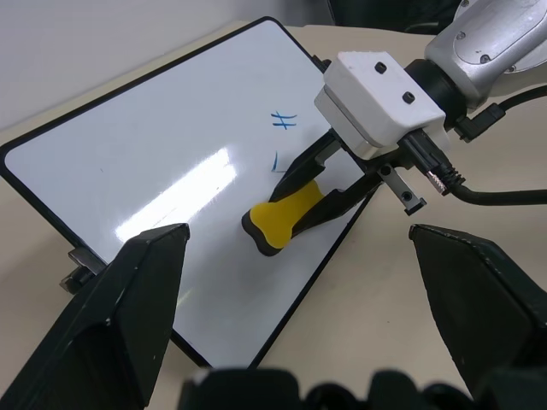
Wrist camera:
Query: Which object, the eraser at 285,217 or the drawings at 281,120, has more distance to the camera?
Result: the drawings
Query: what is distance of point 197,168 to the camera
I need it in inches.
Result: about 9.9 inches
Query: I need to know which is nearer the camera, point 142,225 or point 363,256.
Result: point 142,225
